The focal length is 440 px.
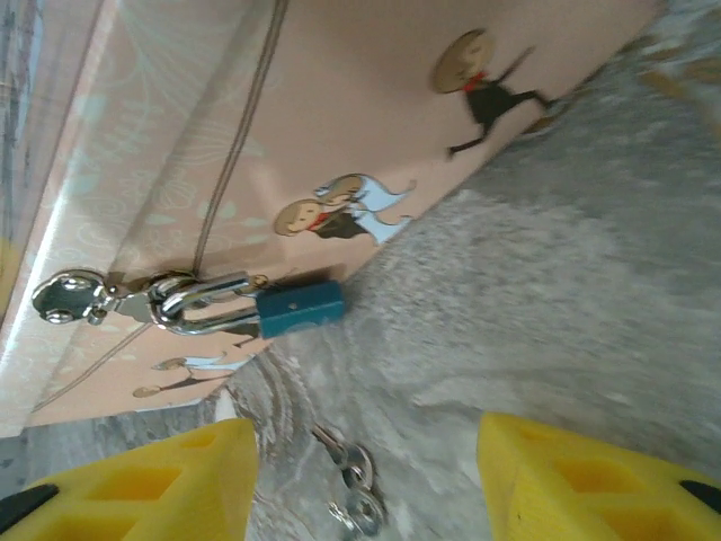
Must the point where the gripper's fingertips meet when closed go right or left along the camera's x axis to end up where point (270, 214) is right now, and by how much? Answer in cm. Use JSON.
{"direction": "left", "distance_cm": 2.1}

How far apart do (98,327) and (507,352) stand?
10.3 cm

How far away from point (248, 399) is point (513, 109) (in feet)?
0.49

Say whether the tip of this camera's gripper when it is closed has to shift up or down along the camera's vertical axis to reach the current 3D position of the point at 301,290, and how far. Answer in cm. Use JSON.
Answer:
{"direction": "up", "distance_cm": 3.0}

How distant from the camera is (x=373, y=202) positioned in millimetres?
108

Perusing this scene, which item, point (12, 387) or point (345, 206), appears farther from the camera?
point (12, 387)

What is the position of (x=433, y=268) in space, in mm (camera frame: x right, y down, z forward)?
(19, -1, 120)

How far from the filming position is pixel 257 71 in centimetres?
6.5

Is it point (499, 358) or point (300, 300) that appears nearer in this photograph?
point (499, 358)

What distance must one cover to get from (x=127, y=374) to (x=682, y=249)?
163 millimetres

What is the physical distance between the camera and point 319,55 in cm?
6.7

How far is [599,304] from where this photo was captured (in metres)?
0.09

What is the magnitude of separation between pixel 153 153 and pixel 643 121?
0.09 metres

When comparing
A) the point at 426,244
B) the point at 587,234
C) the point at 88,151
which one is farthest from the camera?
the point at 426,244

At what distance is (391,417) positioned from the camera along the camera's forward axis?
0.13 meters

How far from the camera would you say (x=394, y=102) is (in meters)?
0.08

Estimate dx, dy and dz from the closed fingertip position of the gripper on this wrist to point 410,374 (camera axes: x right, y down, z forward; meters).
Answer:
(0.012, -0.007, 0.029)

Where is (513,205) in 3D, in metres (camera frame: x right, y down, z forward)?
(0.036, -0.015, 0.104)

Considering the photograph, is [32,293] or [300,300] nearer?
[32,293]

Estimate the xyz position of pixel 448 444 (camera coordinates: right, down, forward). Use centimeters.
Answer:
(2.2, 4.4, 11.2)

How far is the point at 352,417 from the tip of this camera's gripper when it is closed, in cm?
4.6

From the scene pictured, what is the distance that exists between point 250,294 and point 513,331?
72 mm

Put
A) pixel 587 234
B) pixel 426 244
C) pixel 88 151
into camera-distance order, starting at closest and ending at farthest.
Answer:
pixel 88 151, pixel 587 234, pixel 426 244

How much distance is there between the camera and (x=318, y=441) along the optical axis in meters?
0.15

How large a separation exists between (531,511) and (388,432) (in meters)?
0.06

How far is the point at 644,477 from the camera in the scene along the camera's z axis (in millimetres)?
65

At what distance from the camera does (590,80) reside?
93mm
